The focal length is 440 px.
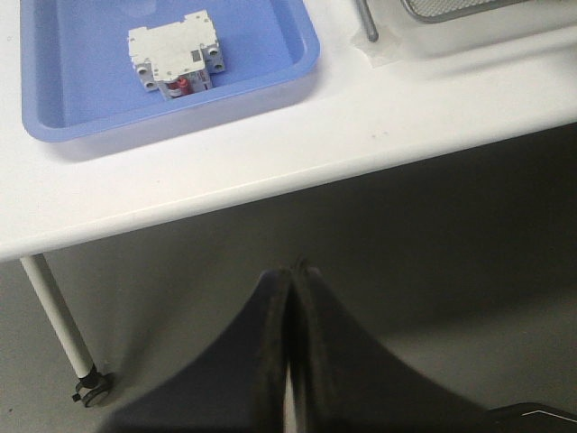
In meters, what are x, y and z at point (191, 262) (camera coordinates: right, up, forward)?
(-0.263, -0.179, 1.191)

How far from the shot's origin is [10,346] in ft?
3.780

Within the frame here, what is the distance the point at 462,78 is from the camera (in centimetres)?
39.4

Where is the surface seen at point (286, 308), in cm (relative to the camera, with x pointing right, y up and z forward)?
(-0.1, -2.6, 10.2)

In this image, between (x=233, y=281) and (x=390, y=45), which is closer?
(x=390, y=45)

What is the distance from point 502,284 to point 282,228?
54.6cm

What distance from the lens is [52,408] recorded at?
1.071 m

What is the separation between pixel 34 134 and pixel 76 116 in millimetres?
49

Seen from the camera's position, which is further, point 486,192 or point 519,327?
point 486,192

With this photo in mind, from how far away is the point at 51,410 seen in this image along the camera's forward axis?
106.8 centimetres

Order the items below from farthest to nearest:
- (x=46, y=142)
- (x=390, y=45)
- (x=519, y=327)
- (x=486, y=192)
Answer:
(x=486, y=192), (x=519, y=327), (x=390, y=45), (x=46, y=142)

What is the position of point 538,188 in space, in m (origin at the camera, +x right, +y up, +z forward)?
(0.630, 0.019, 1.126)

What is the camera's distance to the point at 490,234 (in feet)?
3.605

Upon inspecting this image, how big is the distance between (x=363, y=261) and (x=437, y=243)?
7.43 inches

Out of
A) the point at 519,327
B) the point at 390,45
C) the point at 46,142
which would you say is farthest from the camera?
the point at 519,327

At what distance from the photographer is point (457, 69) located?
39.8 centimetres

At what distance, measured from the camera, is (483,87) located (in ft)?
1.267

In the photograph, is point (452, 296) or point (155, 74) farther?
point (452, 296)

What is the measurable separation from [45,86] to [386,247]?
88.4 cm

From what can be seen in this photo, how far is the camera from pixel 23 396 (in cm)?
109.4

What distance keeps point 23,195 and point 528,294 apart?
3.412 ft

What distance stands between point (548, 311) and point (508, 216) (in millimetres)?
236

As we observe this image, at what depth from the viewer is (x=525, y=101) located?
374 millimetres
